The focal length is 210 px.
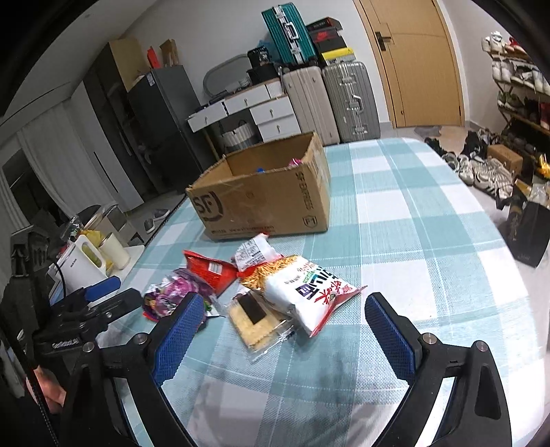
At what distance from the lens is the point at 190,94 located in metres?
1.775

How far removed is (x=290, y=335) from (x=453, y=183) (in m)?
0.352

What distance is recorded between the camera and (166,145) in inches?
73.44

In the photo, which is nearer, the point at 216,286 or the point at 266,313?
the point at 266,313

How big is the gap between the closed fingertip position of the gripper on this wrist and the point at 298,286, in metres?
0.041

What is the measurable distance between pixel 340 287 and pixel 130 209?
3622mm

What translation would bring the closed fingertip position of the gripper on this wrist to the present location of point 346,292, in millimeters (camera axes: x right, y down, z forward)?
(56, 14, 55)

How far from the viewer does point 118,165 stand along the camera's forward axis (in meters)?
2.170

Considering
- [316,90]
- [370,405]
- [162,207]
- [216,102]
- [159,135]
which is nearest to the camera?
[370,405]

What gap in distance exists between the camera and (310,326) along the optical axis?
0.472ft

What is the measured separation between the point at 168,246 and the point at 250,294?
0.303 metres

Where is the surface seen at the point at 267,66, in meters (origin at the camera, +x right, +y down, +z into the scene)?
(-0.143, -1.395, 1.300)

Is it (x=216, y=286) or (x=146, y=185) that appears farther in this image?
(x=146, y=185)

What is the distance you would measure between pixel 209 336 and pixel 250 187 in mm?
191

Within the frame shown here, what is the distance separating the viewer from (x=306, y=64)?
124.5 cm

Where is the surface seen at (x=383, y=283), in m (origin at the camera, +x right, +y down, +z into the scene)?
(0.103, 0.048, 0.200)

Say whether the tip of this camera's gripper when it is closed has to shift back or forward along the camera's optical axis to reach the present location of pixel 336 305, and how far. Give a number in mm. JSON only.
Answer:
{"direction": "forward", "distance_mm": 45}

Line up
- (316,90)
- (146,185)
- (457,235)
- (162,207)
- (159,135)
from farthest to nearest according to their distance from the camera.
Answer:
(146,185) → (162,207) → (159,135) → (316,90) → (457,235)

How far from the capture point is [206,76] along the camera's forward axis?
1.644 metres

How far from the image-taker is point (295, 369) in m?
0.164

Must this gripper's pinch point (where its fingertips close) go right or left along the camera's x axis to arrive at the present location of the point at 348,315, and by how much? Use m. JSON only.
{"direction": "right", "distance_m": 0.060}

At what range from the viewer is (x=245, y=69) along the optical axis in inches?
61.49

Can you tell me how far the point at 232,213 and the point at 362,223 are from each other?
7.33 inches

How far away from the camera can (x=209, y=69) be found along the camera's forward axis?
1625 mm

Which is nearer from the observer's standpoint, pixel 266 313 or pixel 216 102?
pixel 266 313

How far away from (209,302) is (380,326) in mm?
201

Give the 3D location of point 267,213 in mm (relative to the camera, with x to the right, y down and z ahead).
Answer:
(-23, -33, 285)
